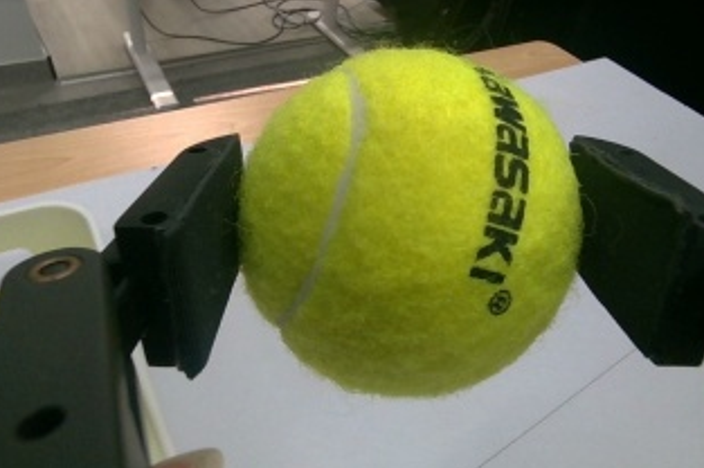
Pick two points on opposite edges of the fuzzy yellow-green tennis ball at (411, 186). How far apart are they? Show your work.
Actual size: about 5.5 cm
Edges: (411, 48), (411, 394)
Size in the image = 394 - 48 = 346 px
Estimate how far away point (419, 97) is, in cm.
6.9
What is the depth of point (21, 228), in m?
0.219
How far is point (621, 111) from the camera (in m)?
0.570
